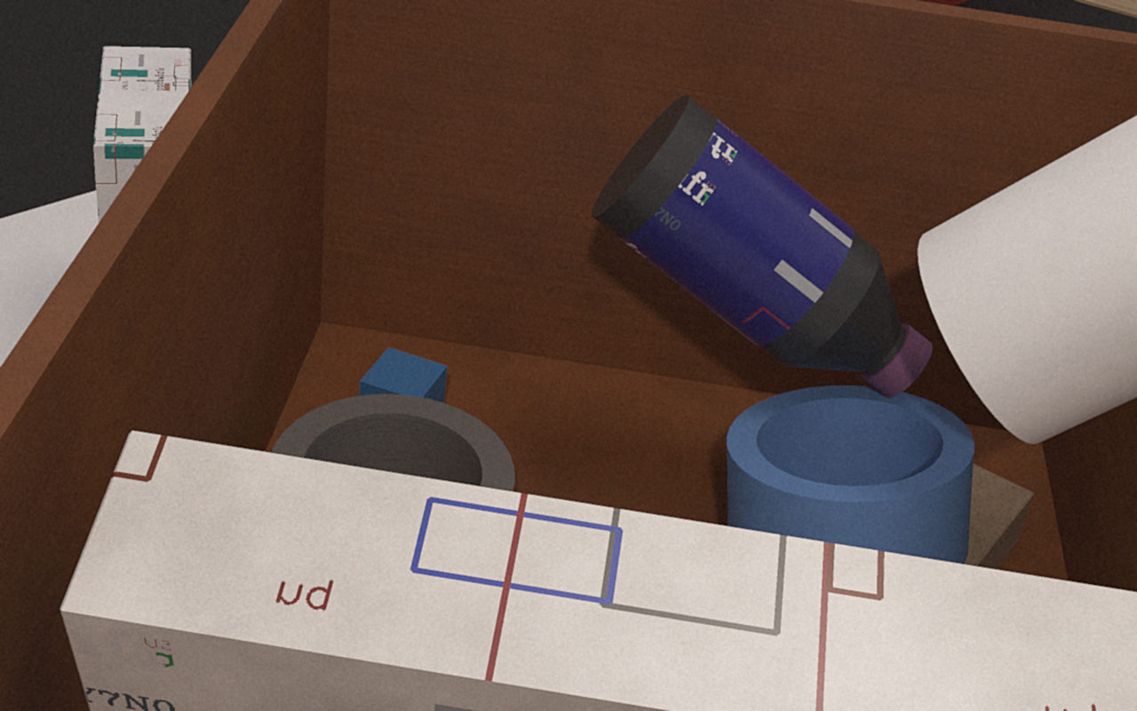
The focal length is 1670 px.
Q1. What distance separates the bottle at column 759, row 250 from the camera, in inches? Write numbers in words.
A1. Twenty-six inches

Q2. At what distance from the camera does the spot at column 836, row 324 appear, in inches? Write numbers in words.
A2. Twenty-seven inches

Q3. From the camera, how far is the spot at column 900, row 253, in inches? Write numbers in words.
A3. Thirty-two inches

Q4. Where along the depth axis is the spot at column 470, row 224, counting from the camera, in inches? Write numbers in words.
A4. Thirty-two inches

Q5. Guess how far the spot at column 1104, row 117 is from the lens. I need it in inches. Write numbers in words.
A5. Thirty inches

Q6. Pick the farther one: the spot at column 142, row 43 or the spot at column 410, row 417.
A6. The spot at column 142, row 43

Q7. Could you tell me how far apart the spot at column 142, row 43 and the bottle at column 759, row 250 really are, in inches? Write numbers in words.
A7. Eighty-eight inches

Q8. Please tell me the depth of the spot at column 834, row 387 as seen from the camera. I need it in inches. Write numbers in words.
A8. Twenty-nine inches

